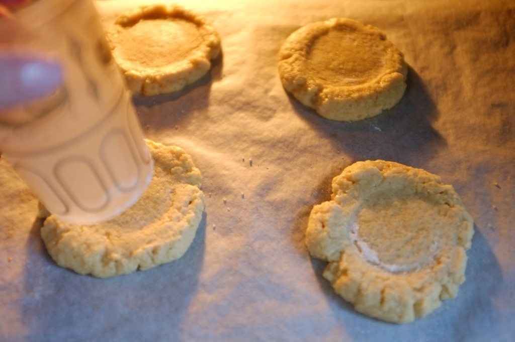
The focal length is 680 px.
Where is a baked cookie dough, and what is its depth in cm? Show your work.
Pixel: (391, 239)
Edges: (332, 185), (454, 296)
Apparent span = sqrt((454 - 332)**2 + (296 - 185)**2) = 165 px
Actual span ~ 8.0 cm
Depth = focal length * actual span / apparent span = 680 * 8.0 / 165 = 33.0 cm
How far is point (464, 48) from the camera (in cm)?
43.1
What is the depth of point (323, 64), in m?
0.41
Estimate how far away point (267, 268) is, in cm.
33.1
